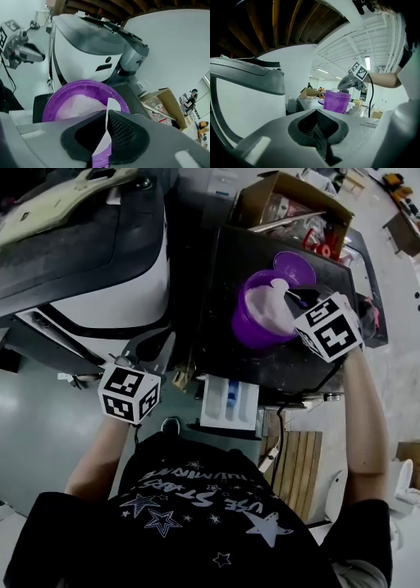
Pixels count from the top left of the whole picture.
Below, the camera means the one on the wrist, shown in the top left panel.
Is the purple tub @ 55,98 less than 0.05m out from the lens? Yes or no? No
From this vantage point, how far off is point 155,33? Approximately 0.833m
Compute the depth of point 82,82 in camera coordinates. Approximately 0.163m
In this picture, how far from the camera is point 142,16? Approximately 0.887m
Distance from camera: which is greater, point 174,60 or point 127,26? Point 127,26
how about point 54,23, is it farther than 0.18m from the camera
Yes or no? Yes
